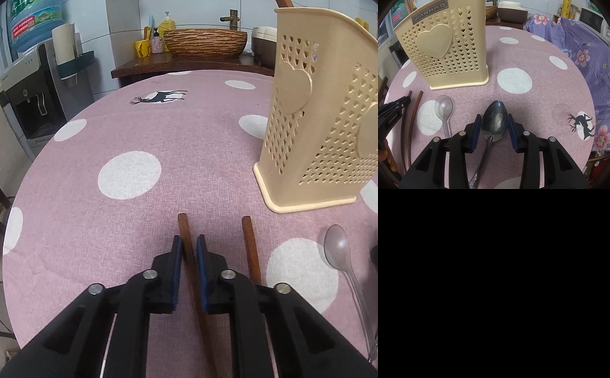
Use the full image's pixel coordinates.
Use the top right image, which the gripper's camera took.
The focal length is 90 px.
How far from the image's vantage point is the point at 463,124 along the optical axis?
0.123 meters

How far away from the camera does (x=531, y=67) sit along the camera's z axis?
0.646 feet

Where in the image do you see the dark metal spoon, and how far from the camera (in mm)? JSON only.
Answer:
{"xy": [495, 121], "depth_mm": 105}

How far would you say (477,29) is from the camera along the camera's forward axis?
0.081m

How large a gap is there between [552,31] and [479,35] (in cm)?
73.0

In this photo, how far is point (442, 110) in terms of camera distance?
12.5cm

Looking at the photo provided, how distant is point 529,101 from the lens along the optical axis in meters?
0.145

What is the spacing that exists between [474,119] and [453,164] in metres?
0.088

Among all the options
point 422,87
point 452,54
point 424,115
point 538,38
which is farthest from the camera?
point 538,38

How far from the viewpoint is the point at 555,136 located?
0.107 metres

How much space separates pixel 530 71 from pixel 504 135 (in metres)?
0.149

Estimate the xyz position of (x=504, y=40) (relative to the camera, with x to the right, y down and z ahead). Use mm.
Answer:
(39, -195, 284)

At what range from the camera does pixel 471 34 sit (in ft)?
0.284

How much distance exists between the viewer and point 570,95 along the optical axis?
0.493 feet

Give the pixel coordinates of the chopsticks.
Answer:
(415, 113)

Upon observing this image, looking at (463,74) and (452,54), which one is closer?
(452,54)

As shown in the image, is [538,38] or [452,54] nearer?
[452,54]

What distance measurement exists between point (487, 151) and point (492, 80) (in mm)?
123

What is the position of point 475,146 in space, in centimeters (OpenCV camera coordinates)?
(-1.7, 4.8, 7.1)
